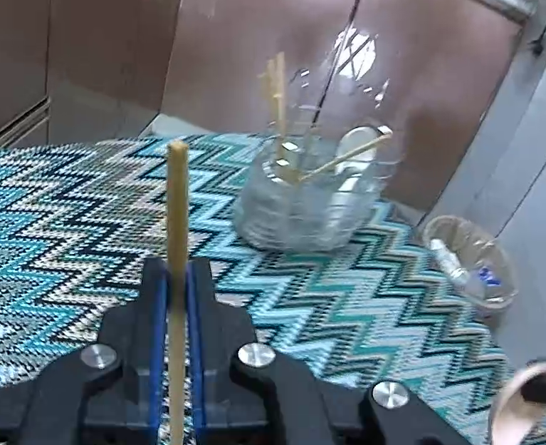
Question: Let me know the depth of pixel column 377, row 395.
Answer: approximately 8.6 cm

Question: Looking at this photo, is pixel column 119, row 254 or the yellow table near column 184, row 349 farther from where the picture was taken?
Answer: no yellow table in view

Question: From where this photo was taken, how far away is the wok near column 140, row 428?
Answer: not in frame

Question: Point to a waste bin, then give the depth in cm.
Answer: column 471, row 260, 98.6 cm

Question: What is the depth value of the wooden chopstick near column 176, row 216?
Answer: approximately 11.5 cm

